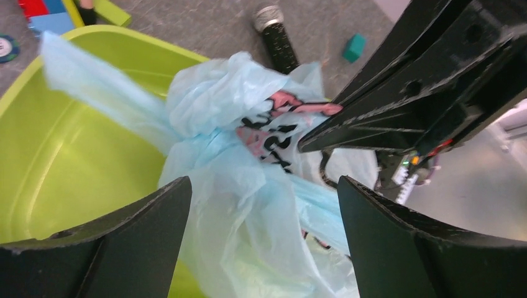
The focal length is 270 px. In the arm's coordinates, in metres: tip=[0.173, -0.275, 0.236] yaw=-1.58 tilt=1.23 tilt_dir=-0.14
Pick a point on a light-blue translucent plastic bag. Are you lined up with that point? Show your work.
Light-blue translucent plastic bag: at (236, 205)
Where the gripper would land if lowered vertically: (250, 191)
Gap right in the picture ~ -0.007 m
Gap up in the picture ~ -0.008 m
Picture right, in the arm's axes = (cos(yaw), sin(yaw)) = (cos(-1.58), sin(-1.58)) = (-0.009, -1.000)
Picture up, in the arm's axes = (-sin(yaw), cos(yaw)) = (1.000, -0.009)
Move = gap right * picture right + gap up * picture up = -0.007 * (-0.009, -1.000) + (-0.008) * (1.000, -0.009) = (-0.008, 0.007) m
New position = tip + move = (0.173, -0.275) + (-0.008, 0.007) = (0.165, -0.268) m
Length of the move = sqrt((-0.008)**2 + 0.007**2) = 0.011 m
Lined up (within 0.02 m)? 0.011 < 0.02, so yes
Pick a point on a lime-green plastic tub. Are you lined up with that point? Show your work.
Lime-green plastic tub: at (68, 154)
Where the gripper would land if lowered vertically: (250, 191)
Gap right in the picture ~ -0.167 m
Gap up in the picture ~ 0.065 m
Picture right, in the arm's axes = (cos(yaw), sin(yaw)) = (cos(-1.58), sin(-1.58)) = (-0.009, -1.000)
Picture up, in the arm's axes = (-sin(yaw), cos(yaw)) = (1.000, -0.009)
Move = gap right * picture right + gap up * picture up = -0.167 * (-0.009, -1.000) + 0.065 * (1.000, -0.009) = (0.067, 0.166) m
New position = tip + move = (0.173, -0.275) + (0.067, 0.166) = (0.240, -0.109) m
Length of the move = sqrt(0.067**2 + 0.166**2) = 0.179 m
Lined up (within 0.02 m)? 0.179 >= 0.02, so no
